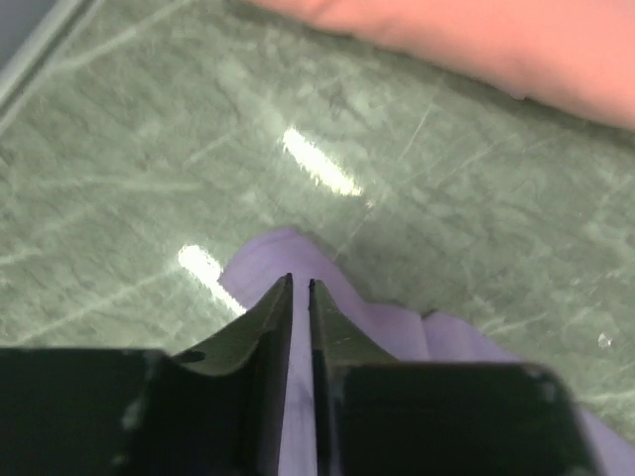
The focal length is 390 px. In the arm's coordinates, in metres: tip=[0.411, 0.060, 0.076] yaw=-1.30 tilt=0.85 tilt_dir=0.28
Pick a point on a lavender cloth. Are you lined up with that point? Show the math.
Lavender cloth: at (440, 337)
Spot straight below the gripper: (306, 273)
Gap right in the picture ≈ 0.069 m
Gap up in the picture ≈ -0.034 m
Picture right, in the arm's axes = (cos(yaw), sin(yaw)) = (cos(-1.30), sin(-1.30)) = (0.267, -0.964)
Picture up, in the arm's axes = (-sin(yaw), cos(yaw)) = (0.964, 0.267)
Move = gap right · picture right + gap up · picture up = 0.069 · (0.267, -0.964) + (-0.034) · (0.964, 0.267) = (-0.014, -0.076) m
New position = tip + move = (0.411, 0.060) + (-0.014, -0.076) = (0.397, -0.016) m
Distance to move = √((-0.014)² + (-0.076)²) = 0.077 m
Lined up (within 0.02 m)? 0.077 ≥ 0.02, so no
